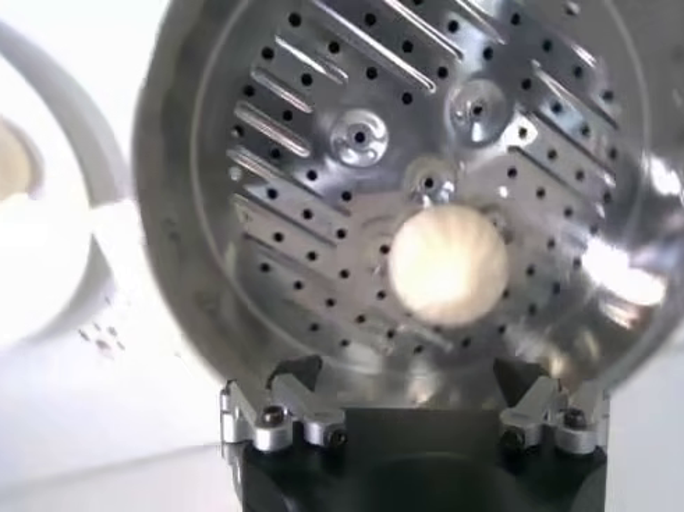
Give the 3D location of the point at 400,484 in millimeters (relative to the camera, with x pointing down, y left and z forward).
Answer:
(67, -17, 131)

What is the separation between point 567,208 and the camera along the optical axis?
0.32 m

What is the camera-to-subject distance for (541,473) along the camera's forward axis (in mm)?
132

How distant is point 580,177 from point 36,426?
20.45 inches

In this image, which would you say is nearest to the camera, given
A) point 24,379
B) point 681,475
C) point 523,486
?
point 523,486

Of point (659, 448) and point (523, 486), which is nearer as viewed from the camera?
point (523, 486)

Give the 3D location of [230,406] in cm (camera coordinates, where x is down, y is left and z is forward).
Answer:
(5.3, 3.9, 16.5)

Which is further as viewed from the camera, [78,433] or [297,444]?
[78,433]

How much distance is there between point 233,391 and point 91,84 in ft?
1.00

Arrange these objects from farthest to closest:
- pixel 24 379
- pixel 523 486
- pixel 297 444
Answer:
pixel 24 379, pixel 297 444, pixel 523 486

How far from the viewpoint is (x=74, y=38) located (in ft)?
1.17

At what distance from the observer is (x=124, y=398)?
17.40 inches

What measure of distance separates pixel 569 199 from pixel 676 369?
0.26 m

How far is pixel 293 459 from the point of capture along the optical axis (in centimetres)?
14.1

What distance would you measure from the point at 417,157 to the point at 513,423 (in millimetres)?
199

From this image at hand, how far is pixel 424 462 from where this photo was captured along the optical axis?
0.14m

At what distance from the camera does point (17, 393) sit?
440mm

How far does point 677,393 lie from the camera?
40.3 centimetres

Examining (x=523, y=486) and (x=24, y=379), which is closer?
(x=523, y=486)

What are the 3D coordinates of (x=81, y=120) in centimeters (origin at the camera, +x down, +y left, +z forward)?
(-10.4, 19.7, 36.7)

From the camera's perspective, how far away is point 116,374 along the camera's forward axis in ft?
1.43
